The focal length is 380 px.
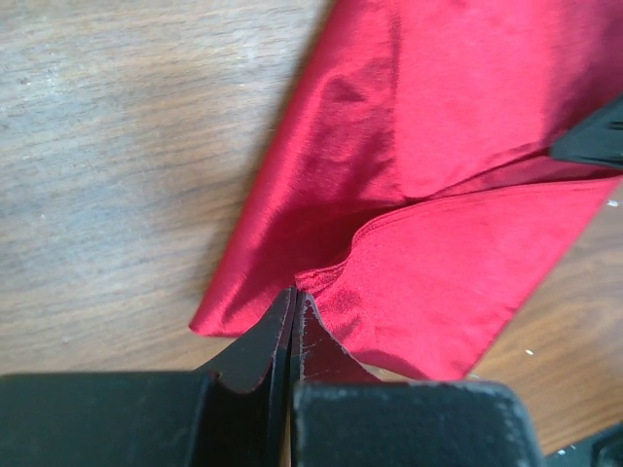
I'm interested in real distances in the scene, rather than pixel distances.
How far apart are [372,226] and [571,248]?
0.182 metres

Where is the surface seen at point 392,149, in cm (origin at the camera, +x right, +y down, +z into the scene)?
(4.4, -5.1, 22.0)

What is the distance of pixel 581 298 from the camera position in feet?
1.071

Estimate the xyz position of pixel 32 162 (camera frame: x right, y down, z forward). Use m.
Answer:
(-0.130, -0.033, 0.170)

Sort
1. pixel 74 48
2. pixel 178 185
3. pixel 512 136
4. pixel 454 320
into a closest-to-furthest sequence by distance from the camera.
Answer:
1. pixel 74 48
2. pixel 178 185
3. pixel 512 136
4. pixel 454 320

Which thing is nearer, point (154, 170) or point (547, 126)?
point (154, 170)

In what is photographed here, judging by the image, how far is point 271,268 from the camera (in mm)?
213

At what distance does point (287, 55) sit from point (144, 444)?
7.43 inches

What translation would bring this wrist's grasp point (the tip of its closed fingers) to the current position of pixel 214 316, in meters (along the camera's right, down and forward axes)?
(-0.047, 0.018, 0.054)

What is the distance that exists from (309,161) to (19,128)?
0.131 meters

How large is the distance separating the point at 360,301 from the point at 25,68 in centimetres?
20.8

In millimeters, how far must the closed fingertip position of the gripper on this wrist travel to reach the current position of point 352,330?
110

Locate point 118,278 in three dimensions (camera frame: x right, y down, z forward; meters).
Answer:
(-0.106, 0.022, 0.201)

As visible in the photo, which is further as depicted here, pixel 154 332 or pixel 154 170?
pixel 154 332

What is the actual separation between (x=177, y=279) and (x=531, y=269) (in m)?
0.249

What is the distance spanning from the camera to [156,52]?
0.555 feet

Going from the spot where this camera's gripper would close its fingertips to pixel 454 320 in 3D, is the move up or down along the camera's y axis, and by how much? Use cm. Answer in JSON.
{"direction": "down", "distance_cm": 3.7}

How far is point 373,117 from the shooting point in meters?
0.209

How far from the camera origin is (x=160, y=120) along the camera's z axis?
180 millimetres

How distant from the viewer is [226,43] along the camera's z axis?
0.579ft

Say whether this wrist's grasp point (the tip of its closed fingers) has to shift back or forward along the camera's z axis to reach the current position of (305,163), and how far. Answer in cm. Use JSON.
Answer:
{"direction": "forward", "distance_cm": 5.2}

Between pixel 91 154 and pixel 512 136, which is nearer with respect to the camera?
pixel 91 154

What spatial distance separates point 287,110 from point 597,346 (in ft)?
1.219

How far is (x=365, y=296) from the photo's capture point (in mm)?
247

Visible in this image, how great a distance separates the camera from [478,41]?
8.37 inches

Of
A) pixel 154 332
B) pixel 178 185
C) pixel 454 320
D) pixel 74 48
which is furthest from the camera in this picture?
pixel 454 320

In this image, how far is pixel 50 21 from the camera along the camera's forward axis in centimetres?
15.5
